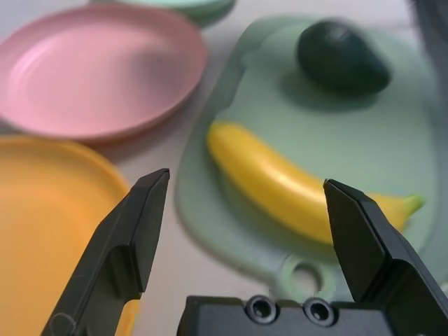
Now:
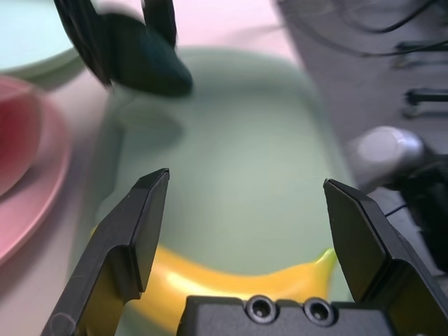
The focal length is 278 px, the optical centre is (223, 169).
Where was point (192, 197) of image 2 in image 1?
[292, 132]
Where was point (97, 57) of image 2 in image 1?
out of view
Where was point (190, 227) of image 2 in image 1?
[285, 152]
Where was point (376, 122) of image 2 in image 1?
out of view
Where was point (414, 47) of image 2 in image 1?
out of view
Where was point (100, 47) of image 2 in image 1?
out of view
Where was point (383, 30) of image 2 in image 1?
out of view
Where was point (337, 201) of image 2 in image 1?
on the gripper
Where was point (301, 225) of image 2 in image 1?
[389, 180]
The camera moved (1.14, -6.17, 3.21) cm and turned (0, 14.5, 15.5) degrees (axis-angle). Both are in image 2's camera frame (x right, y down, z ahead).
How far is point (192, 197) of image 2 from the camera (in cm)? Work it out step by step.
Match in image 1: (292, 132)
Lens distortion: small
Without the rotation = (292, 132) rotated by (0, -14.5, -15.5) degrees = (209, 126)
Shift in y = 126 - 197 = -71 px
Pixels from centre = 126 - 169 = -43 px
Depth = (focal length * move down - pixels from centre * move ahead) / shift = (278 * (-6.17) - (-43) * 3.21) / (-71) = (-1715.26 - (-138.03)) / (-71) = -1577.23 / (-71) = 22.2 cm
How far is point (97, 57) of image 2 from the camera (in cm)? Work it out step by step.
Match in image 1: out of view, so can't triangulate
Depth ≈ 19.7 cm
